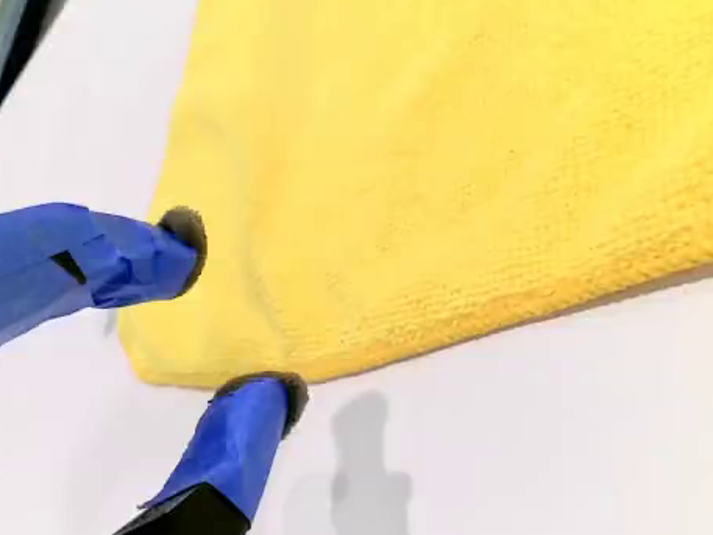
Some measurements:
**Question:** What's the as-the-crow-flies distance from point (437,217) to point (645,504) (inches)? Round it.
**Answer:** 3

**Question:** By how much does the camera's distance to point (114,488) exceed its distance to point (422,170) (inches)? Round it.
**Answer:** 2

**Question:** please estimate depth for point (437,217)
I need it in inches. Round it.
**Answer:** 7

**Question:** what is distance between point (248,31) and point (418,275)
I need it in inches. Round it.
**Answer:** 6

